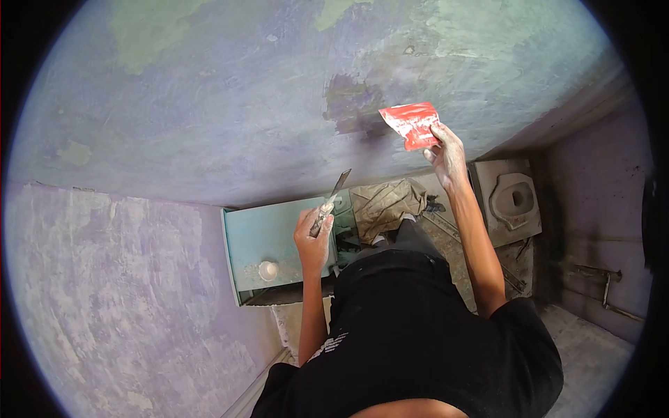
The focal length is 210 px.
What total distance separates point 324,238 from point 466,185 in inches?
11.34

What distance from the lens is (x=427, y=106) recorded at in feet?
1.239

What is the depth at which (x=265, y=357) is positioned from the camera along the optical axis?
1.251m

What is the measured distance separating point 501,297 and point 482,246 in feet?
0.361

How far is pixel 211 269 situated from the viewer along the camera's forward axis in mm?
1037

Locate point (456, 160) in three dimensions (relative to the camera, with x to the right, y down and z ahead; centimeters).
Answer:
(21.5, -10.3, 31.7)

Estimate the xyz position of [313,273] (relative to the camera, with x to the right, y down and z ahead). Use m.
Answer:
(-0.038, 0.111, 0.426)

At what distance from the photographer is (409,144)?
35.8 cm

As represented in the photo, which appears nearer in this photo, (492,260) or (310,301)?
(492,260)

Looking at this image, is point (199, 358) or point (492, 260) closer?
point (492, 260)

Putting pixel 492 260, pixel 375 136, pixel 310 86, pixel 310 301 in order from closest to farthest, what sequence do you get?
pixel 492 260 → pixel 310 86 → pixel 310 301 → pixel 375 136

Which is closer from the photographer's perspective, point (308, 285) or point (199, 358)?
point (308, 285)

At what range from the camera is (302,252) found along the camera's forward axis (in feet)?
1.400

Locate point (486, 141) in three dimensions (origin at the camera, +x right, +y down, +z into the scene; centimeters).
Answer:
(75.0, -38.0, 79.1)

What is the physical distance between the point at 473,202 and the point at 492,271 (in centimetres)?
14.0

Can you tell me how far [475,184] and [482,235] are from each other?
1247 mm

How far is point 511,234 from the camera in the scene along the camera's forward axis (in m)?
1.095

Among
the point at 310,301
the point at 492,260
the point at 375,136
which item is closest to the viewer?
the point at 492,260

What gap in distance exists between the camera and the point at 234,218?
109.7cm

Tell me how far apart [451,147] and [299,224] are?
333 millimetres

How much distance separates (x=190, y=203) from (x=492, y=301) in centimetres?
126.8

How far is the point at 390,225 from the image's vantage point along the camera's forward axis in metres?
1.426

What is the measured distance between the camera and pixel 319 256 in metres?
0.420
